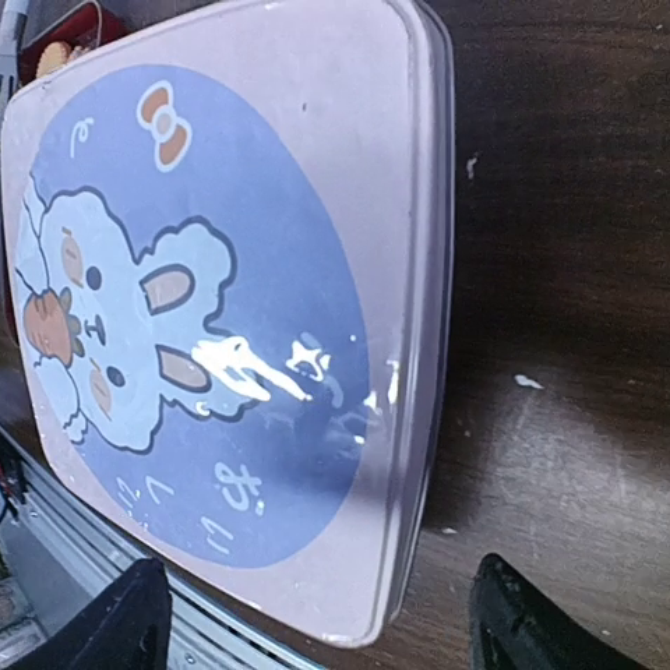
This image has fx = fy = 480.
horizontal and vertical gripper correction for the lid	2.0 cm to the left, 7.7 cm up
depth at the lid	10.1 cm
